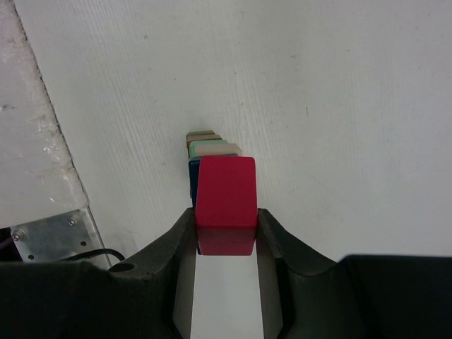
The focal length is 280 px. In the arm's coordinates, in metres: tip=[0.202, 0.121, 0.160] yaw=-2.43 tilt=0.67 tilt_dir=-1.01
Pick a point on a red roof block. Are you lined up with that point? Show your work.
Red roof block: pixel (227, 203)
Where the gripper would land if lowered vertically: (229, 207)
Offset right in the picture ~ -0.003 m
Offset up in the picture ~ 0.006 m
Picture right, in the arm's axes = (cos(yaw), sin(yaw)) = (cos(-2.43), sin(-2.43)) = (-0.757, -0.653)
Picture up, in the arm's axes = (-sin(yaw), cos(yaw)) = (0.653, -0.757)
Move = offset right * picture right + offset up * picture up = -0.003 * (-0.757, -0.653) + 0.006 * (0.653, -0.757) = (0.006, -0.003) m
Goal = tip + move = (0.202, 0.121) + (0.006, -0.003) = (0.208, 0.118) m
Distance to move = sqrt(0.006**2 + (-0.003)**2) = 0.007 m
Lined up (within 0.02 m)? 0.007 < 0.02, so yes
